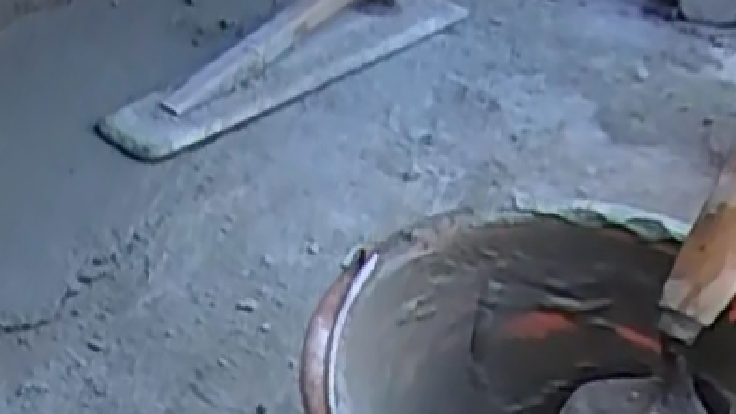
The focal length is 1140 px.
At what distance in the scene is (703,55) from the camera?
111.3cm

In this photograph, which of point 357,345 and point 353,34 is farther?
point 353,34

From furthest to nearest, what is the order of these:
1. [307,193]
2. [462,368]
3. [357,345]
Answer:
[307,193] > [462,368] > [357,345]

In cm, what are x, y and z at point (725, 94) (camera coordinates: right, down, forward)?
(32.4, -10.2, 107.6)

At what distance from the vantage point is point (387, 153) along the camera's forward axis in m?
0.969

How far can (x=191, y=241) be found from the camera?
86.9 cm

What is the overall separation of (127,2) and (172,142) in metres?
0.282

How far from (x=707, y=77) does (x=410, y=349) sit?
597 mm

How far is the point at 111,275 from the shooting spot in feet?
2.717

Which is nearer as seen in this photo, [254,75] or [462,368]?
[462,368]

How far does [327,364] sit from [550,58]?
0.639 metres

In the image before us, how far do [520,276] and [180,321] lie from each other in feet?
0.869

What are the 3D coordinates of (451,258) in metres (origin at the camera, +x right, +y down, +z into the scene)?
(0.044, 0.028, 0.619)

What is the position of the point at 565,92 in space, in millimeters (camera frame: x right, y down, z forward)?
(184, -108, 1096)

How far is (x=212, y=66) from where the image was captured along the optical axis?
1.033 metres

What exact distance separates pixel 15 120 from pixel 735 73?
25.53 inches

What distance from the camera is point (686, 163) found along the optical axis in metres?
0.980

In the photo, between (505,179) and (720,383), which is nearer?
(720,383)

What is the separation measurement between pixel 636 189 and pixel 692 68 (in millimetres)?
184

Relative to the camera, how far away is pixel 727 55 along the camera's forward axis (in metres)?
1.079

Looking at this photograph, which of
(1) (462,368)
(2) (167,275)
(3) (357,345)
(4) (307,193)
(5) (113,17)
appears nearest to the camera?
(3) (357,345)

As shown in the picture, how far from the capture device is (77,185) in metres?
0.909

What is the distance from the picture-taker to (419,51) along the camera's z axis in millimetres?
1148
